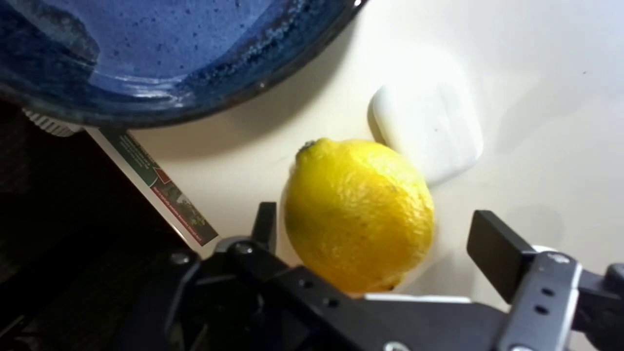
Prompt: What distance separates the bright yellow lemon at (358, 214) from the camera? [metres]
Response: roughly 0.143m

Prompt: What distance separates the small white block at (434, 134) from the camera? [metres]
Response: roughly 0.176m

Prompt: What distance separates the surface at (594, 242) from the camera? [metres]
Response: roughly 0.217m

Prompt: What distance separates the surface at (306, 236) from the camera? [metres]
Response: roughly 0.150m

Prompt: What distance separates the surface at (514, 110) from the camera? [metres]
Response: roughly 0.191m

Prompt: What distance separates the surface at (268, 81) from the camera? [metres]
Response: roughly 0.129m

